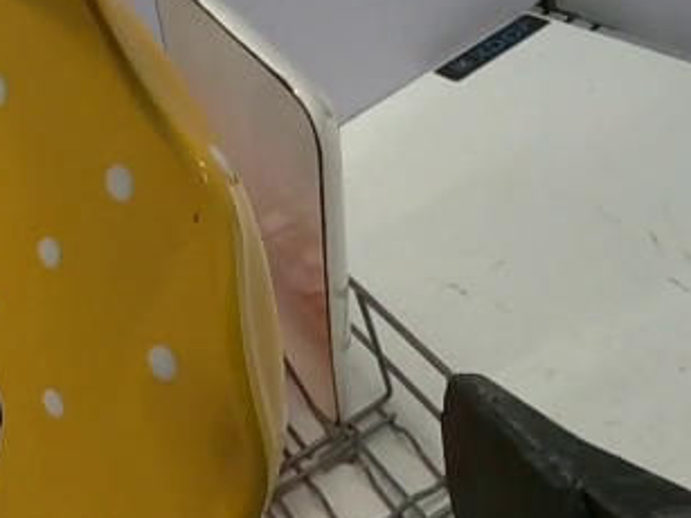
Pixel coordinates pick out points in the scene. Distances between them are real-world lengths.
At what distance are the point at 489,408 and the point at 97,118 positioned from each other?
0.096 meters

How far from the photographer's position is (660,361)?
51.7 centimetres

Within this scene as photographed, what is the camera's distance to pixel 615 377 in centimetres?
51.6

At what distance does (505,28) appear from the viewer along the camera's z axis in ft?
2.707

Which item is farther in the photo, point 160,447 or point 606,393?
point 606,393

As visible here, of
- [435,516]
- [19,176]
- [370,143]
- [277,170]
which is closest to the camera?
[19,176]

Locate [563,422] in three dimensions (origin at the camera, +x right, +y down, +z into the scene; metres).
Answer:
(0.119, 0.091, 0.502)

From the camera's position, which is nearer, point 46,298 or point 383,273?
point 46,298

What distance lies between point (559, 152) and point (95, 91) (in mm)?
551

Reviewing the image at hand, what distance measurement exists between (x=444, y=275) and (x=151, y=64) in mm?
462

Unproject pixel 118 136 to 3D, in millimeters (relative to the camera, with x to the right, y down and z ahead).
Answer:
(-44, -24, 168)

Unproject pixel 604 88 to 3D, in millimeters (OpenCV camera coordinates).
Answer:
(200, -132, 720)

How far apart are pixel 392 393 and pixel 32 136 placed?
382mm

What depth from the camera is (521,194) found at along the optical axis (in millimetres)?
652

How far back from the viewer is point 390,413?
0.528 m

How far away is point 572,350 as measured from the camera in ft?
1.764

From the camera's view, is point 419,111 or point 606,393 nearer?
point 606,393

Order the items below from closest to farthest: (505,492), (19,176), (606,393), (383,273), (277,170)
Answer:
(505,492)
(19,176)
(277,170)
(606,393)
(383,273)

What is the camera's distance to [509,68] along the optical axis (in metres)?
0.774

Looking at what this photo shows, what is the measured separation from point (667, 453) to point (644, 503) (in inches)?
16.34

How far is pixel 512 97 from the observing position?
2.438ft

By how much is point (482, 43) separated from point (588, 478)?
0.758 m

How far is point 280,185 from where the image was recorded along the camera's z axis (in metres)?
0.424
